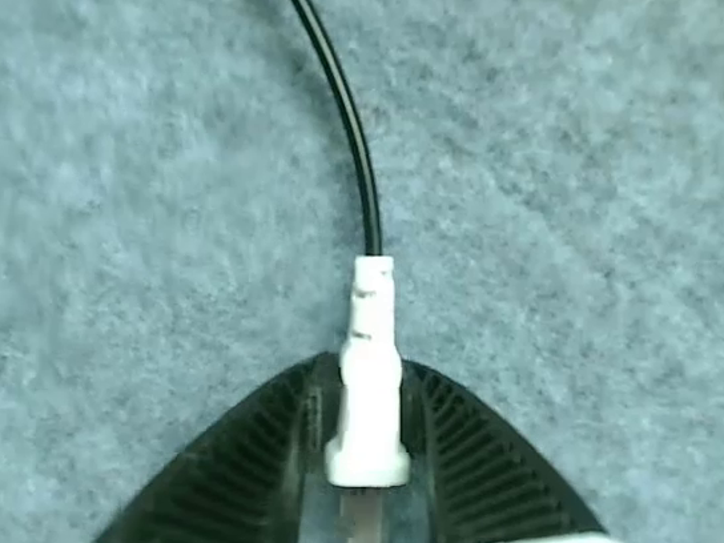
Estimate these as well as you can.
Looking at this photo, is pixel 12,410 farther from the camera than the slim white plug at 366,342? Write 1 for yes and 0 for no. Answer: 1
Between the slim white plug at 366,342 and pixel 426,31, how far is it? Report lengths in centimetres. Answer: 6.3 centimetres
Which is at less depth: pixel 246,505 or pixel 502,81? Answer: pixel 246,505
